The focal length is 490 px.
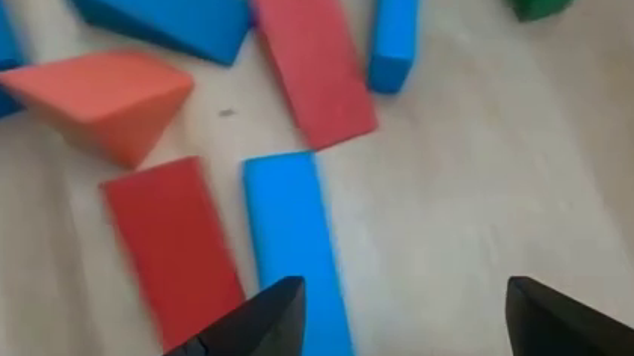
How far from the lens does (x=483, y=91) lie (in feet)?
0.635

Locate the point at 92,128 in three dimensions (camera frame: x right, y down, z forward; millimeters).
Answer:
(-61, -13, 141)

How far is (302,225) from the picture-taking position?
15.7 centimetres

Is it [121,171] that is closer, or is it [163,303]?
[163,303]

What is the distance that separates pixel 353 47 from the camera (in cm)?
17.9

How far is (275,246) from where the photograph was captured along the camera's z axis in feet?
0.504

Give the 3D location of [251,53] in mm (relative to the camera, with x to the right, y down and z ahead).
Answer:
(-24, -47, 192)

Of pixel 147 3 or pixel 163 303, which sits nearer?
pixel 163 303

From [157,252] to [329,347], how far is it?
0.059 metres

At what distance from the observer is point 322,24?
0.177 m

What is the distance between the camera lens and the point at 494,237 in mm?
174

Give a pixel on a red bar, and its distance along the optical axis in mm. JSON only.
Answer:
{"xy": [175, 243], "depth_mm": 152}

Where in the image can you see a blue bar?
(301, 267)

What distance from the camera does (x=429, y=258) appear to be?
0.559ft

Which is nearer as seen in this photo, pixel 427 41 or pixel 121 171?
pixel 121 171

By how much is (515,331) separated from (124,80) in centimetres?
13.7

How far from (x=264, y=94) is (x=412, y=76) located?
2.29 inches

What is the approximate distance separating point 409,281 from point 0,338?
130mm

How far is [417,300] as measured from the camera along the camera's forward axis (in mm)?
165
